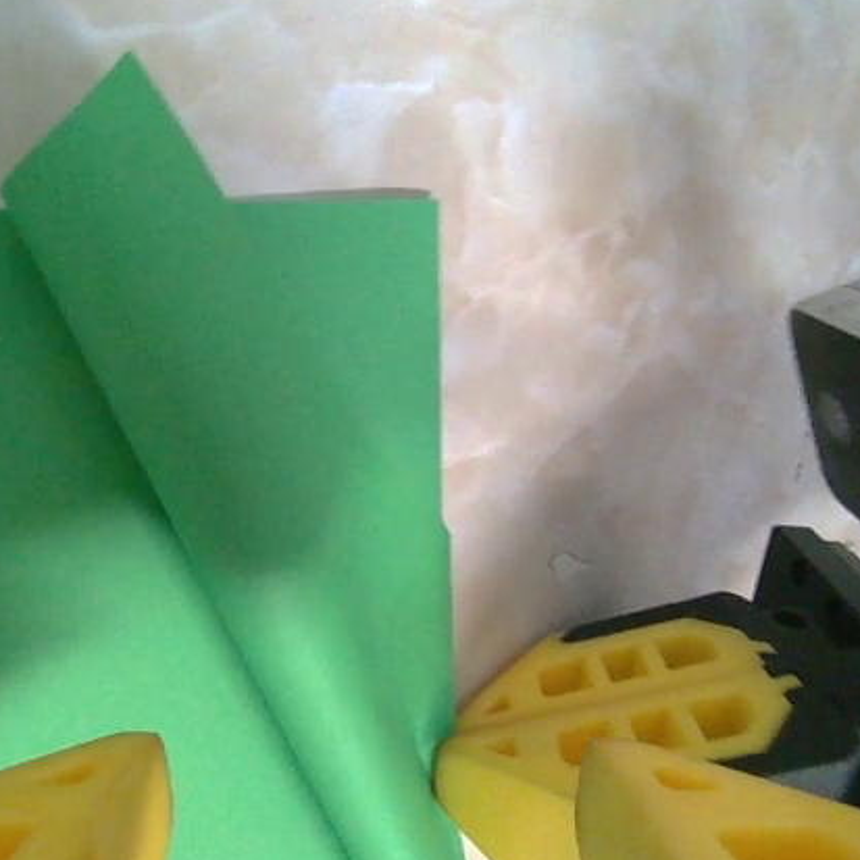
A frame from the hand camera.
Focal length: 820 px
Operator: Compute the lateral displacement of the paper located at (132, 554) from the center of the fingertips.
Robot: left 0.033 metres
Operator: Tell me how far into the scene the paper located at (132, 554) sits, measured from the camera.
Robot: 0.113 metres
Operator: In the image, to point at the paper located at (132, 554), up or down for the end effector?
Robot: up
